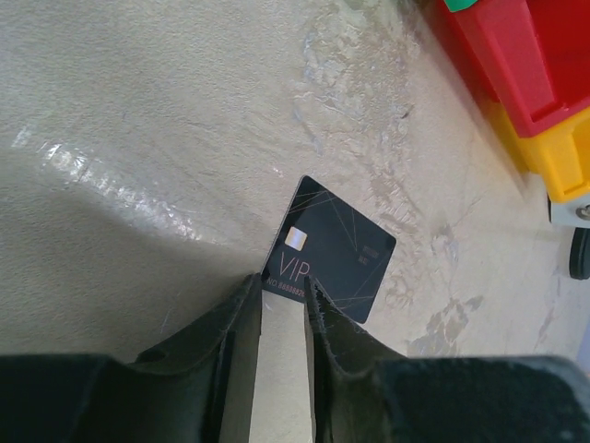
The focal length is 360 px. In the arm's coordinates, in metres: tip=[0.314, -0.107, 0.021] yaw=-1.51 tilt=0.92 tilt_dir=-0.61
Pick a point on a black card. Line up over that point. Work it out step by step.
Black card: at (326, 240)
Where the gripper would land: (267, 278)
Error right in the picture ≈ 0.035 m
Error up in the picture ≈ 0.012 m
Picture right, in the arm's axes = (cos(yaw), sin(yaw)) = (cos(-1.51), sin(-1.51)) = (0.061, -0.998)
Picture up, in the arm's axes = (-sin(yaw), cos(yaw)) = (0.998, 0.061)
Move = error right × picture right + error up × picture up = 0.035 × (0.061, -0.998) + 0.012 × (0.998, 0.061) = (0.014, -0.034) m
Target = tip + move = (0.314, -0.107) + (0.014, -0.034) = (0.328, -0.141) m
Distance to move = √(0.014² + (-0.034)²) = 0.037 m
Lined up before the move (within 0.02 m)? 0.037 ≥ 0.02, so no
